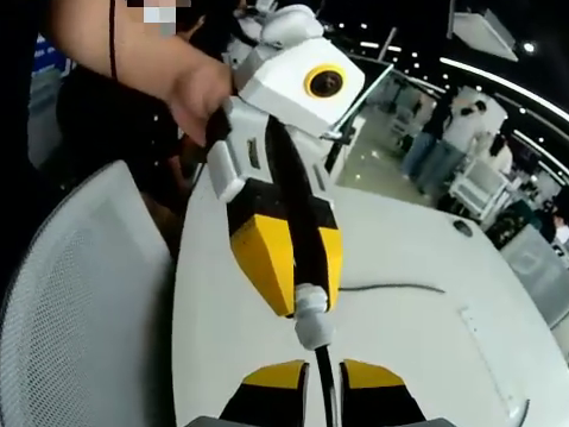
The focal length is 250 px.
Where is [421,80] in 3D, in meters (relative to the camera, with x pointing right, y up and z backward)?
(2.855, 3.037, -4.383)

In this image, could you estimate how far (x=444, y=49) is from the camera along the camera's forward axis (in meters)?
3.411

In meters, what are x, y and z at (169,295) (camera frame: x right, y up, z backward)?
(-0.179, -0.119, -0.342)

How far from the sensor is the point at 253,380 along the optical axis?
7.7 centimetres

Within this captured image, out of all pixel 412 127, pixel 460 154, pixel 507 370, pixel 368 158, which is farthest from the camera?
pixel 412 127

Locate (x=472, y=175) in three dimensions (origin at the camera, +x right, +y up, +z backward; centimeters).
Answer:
(195.8, 46.4, -211.1)

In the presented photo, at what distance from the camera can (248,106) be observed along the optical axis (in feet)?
0.511

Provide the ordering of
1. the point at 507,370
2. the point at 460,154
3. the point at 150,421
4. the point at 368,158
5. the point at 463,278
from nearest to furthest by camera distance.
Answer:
the point at 150,421 → the point at 507,370 → the point at 463,278 → the point at 460,154 → the point at 368,158

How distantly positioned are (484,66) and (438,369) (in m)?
5.226

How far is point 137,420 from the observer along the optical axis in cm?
16.8

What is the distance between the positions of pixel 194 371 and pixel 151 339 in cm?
7.5

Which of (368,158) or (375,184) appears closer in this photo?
(375,184)

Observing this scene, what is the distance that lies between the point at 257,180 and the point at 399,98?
5627 mm

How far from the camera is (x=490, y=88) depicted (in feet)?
10.906

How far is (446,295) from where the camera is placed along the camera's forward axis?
48.0 cm

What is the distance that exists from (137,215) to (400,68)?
235.76 inches

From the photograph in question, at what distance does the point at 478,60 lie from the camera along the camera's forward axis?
9.615 ft

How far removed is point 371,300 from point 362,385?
14.84 inches

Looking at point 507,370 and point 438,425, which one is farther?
point 507,370

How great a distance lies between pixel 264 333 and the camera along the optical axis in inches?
12.30

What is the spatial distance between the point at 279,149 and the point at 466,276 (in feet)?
2.293

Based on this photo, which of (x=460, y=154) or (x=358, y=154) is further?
(x=358, y=154)

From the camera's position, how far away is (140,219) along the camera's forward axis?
0.327 meters
